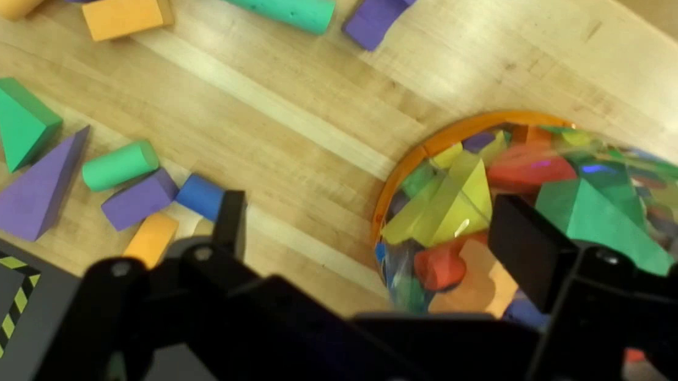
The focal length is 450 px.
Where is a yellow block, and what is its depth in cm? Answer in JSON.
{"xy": [132, 11], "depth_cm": 45.4}
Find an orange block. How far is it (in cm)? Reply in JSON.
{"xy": [154, 235], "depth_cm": 52.3}
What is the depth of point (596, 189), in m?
0.392
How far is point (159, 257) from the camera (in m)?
0.516
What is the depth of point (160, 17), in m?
0.455
